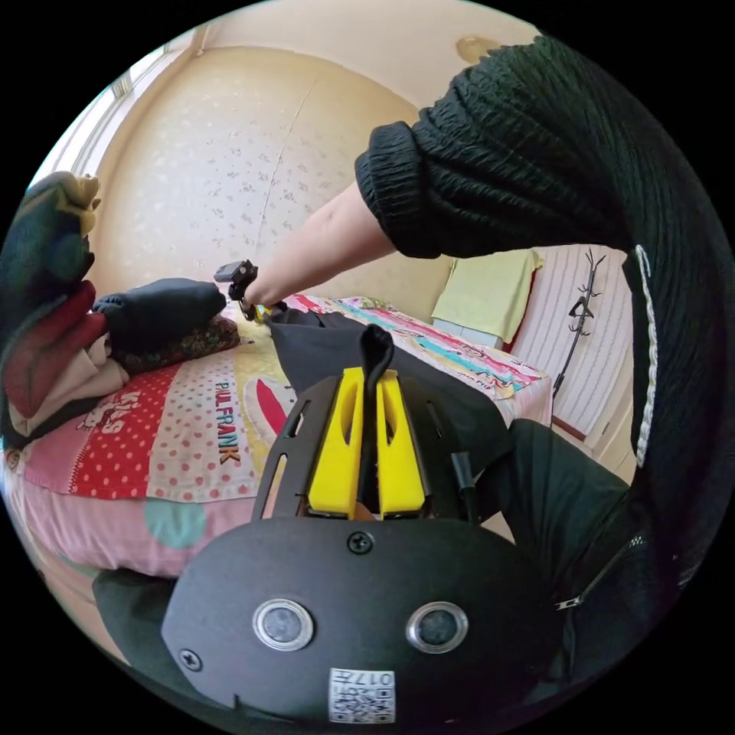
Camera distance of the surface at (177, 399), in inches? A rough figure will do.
10 inches
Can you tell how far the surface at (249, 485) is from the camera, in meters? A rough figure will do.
0.19 meters
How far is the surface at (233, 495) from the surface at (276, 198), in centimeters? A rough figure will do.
192 centimeters
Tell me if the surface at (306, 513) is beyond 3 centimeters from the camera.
Yep
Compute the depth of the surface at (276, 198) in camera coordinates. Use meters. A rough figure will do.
1.25 meters
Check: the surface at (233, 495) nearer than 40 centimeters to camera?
Yep
